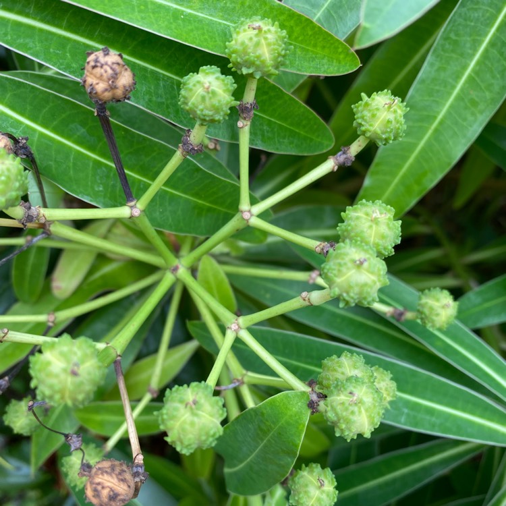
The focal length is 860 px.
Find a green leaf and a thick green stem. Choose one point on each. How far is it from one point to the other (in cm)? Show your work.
Green leaf: at (263, 442), depth ≈ 9.4 cm
Thick green stem: at (170, 168), depth ≈ 9.1 cm
Gap across the image ≈ 3.1 cm
Depth gap = 9.4 - 9.1 = 0.3 cm
Distance = √(gap across the image² + depth gap²) = √(3.1² + 0.3²) = 3.1 cm
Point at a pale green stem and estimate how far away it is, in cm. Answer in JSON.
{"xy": [104, 245], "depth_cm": 9.8}
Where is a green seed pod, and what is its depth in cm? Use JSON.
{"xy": [67, 371], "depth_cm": 7.9}
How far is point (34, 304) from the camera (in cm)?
12.0
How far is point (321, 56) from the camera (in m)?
0.095
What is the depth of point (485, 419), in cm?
11.2
